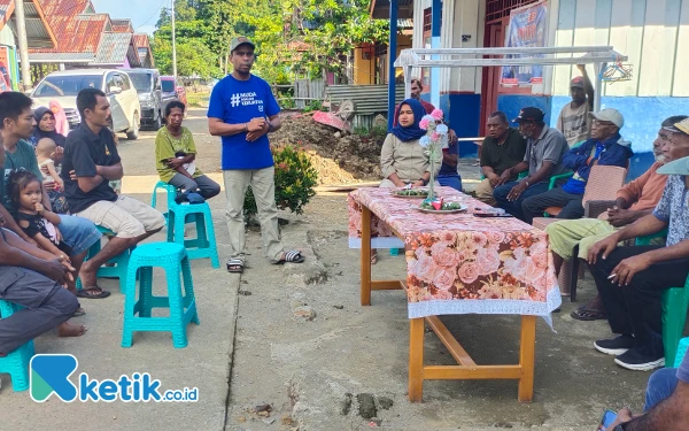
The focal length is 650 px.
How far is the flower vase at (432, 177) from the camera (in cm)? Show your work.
Endpoints: (433, 147), (432, 201)
True span ~ 34.1 cm
Span in the image = sqrt((433 - 432)**2 + (201 - 147)**2) = 54 px
Depth = focal length * true span / span in the image = 650 * 34.1 / 54 = 410.5 cm
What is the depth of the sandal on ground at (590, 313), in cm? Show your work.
Endpoints: (570, 313), (605, 313)
True span ~ 24.5 cm
Span in the image = 605 - 570 = 35 px
Depth = focal length * true span / span in the image = 650 * 24.5 / 35 = 455.0 cm
